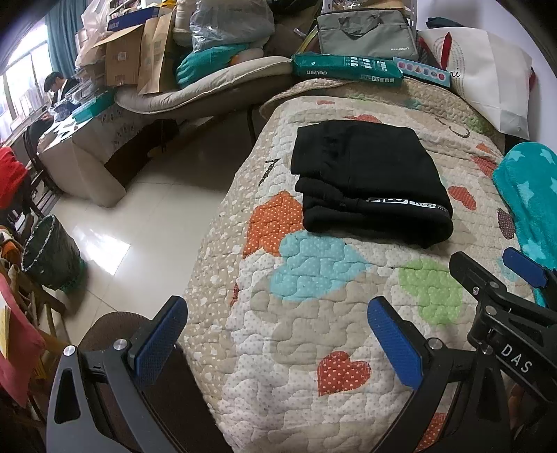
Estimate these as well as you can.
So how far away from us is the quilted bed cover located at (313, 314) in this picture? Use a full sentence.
In this image, the depth of the quilted bed cover located at (313, 314) is roughly 181 mm.

